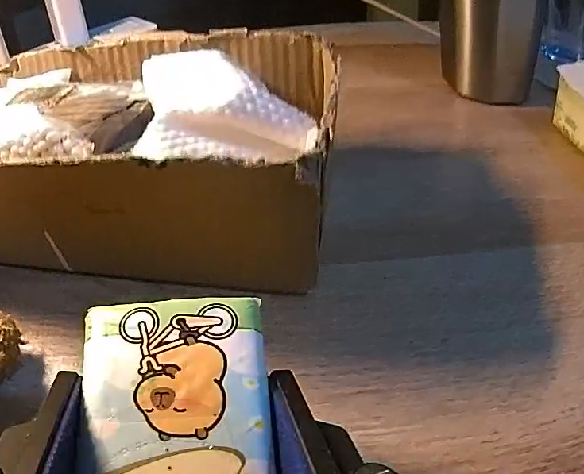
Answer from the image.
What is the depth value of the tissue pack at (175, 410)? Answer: 10.0 cm
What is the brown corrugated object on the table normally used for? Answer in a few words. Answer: Storing or shipping things
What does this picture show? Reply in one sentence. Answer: A gripper holds a small packet with a cartoon animal and a bicycle on it, over a wooden surface with an open cardboard box holding white textured material and a metallic container behind.
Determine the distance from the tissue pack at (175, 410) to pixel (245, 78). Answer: 13.1 cm
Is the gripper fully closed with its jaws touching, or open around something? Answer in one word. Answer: Open
